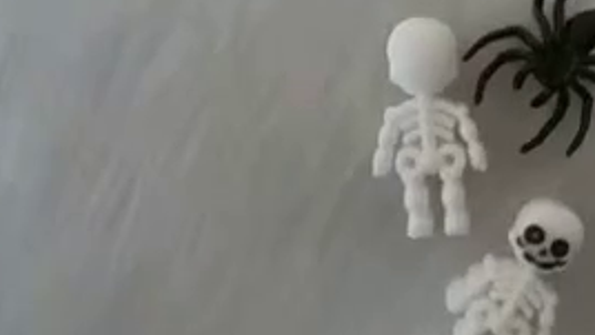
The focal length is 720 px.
Q1. What's the length of the vector from the point at (294, 185) to the point at (454, 87), in centimetres? Number only.
A1. 3.2

Q2. Find the distance between the point at (516, 16) and the camera. (in centimetres) Number only.
A2. 11.7

Q3. i need the depth for the point at (14, 83)
(in centimetres) Number only.
A3. 13.6

Q4. How far into the scene is the point at (294, 185), counting from the camera, in centimetres? Number only.
A4. 12.8

